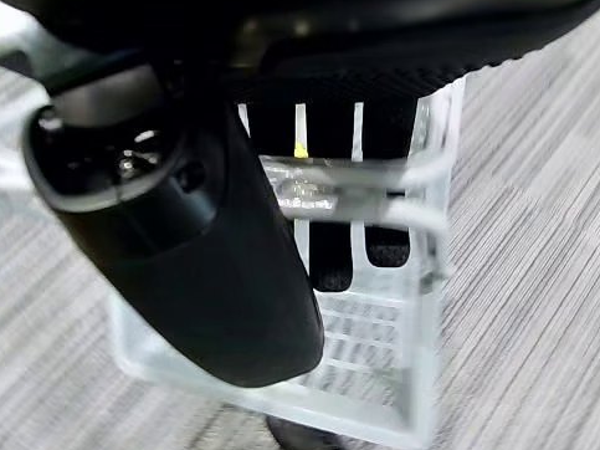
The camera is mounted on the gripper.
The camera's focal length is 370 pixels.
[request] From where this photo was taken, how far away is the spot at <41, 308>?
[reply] 24.8 inches.
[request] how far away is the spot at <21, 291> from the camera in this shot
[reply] 25.4 inches.
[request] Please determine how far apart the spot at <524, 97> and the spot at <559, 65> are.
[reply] 4.9 inches.
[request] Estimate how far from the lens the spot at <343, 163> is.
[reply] 4.2 inches.
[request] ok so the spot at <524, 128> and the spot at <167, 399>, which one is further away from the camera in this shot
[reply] The spot at <524, 128>.
